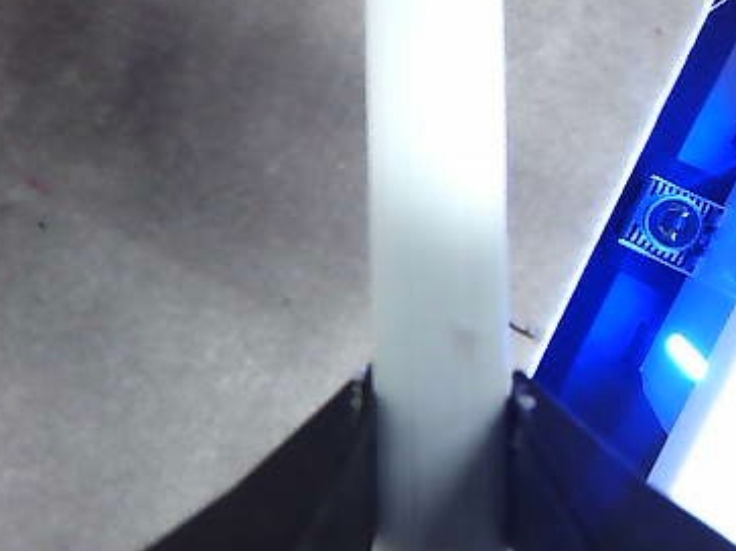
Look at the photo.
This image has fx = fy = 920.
the surface at column 163, row 312 range from camera: 0.265 metres
the surface at column 424, row 422 vs the surface at column 67, row 242 farther: the surface at column 67, row 242
depth reading for the surface at column 333, row 280: 0.260 metres
distance between the surface at column 163, row 312 and the surface at column 67, row 242: 0.033 metres
